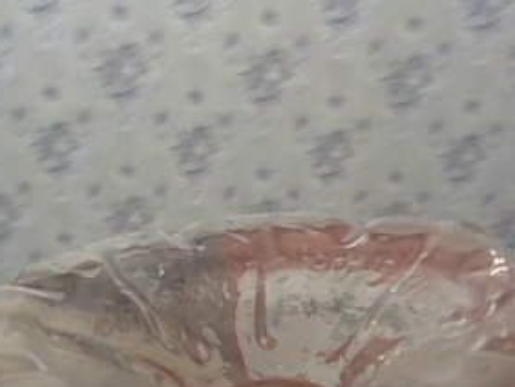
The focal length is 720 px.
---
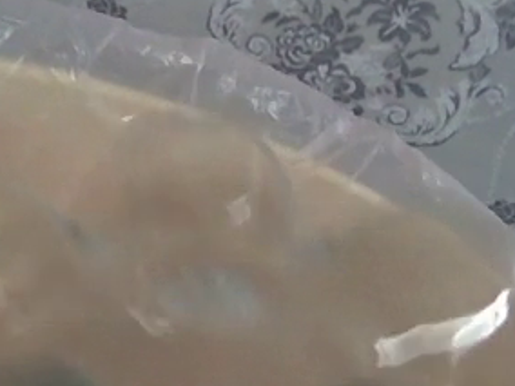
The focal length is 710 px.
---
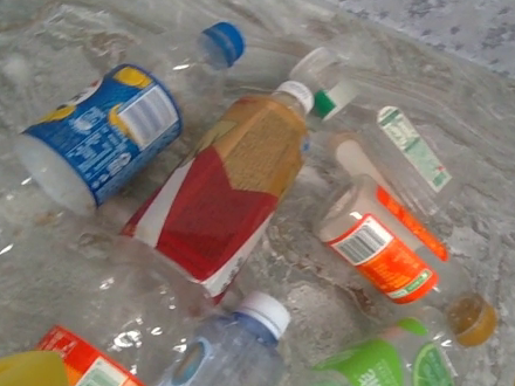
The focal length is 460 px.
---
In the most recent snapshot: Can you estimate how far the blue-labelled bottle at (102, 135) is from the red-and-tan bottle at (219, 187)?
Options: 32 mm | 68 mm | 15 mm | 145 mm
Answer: 68 mm
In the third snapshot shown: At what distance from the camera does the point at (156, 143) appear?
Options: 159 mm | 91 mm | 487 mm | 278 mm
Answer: 278 mm
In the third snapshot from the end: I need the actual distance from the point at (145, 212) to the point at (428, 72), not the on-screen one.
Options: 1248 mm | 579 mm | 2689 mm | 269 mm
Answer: 269 mm
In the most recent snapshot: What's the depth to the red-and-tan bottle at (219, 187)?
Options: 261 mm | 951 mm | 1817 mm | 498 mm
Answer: 261 mm
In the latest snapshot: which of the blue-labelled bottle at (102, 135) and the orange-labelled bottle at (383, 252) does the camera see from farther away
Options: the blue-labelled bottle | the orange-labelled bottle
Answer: the orange-labelled bottle
